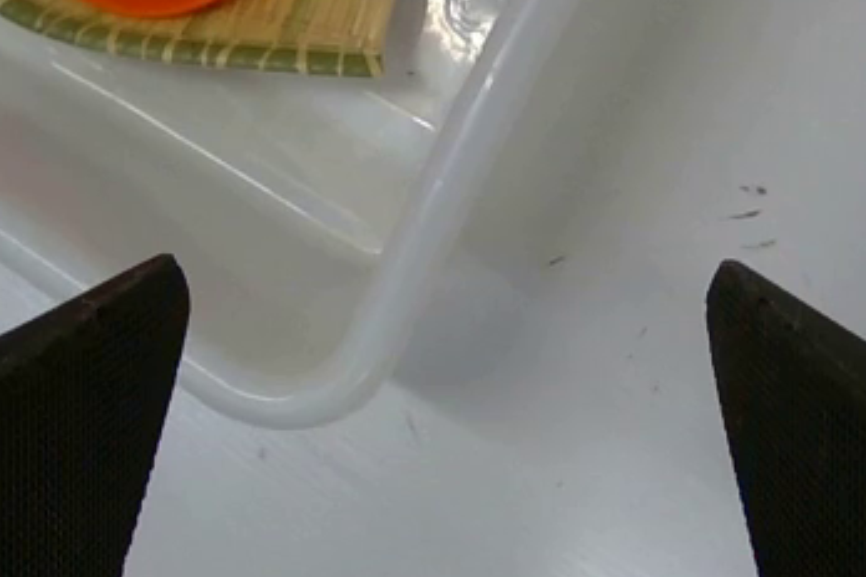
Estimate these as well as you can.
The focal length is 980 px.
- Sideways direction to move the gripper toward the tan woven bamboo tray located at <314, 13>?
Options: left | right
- left
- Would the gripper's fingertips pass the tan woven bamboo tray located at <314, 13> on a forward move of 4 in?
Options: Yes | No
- No
